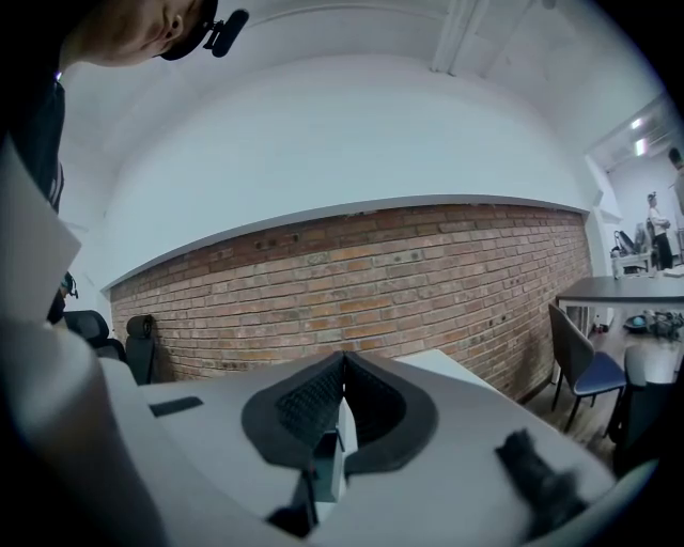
What's the depth to the brick wall @ <406, 267> (millimeters)? Use a full sentence. From where the picture was taken, the brick wall @ <406, 267> is about 705 millimetres away.
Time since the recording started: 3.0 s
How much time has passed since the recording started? 3.0 s
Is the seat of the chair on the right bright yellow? No, the seat is blue.
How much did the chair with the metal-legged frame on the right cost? The photo can't show its price.
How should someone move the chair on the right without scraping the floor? Lift it by the backrest and seat.
dist pixel <401, 286> to the brick wall @ <406, 267> (millimeters)? Use a full sentence. The segment joining pixel <401, 286> and the brick wall @ <406, 267> has a length of 91 millimetres.
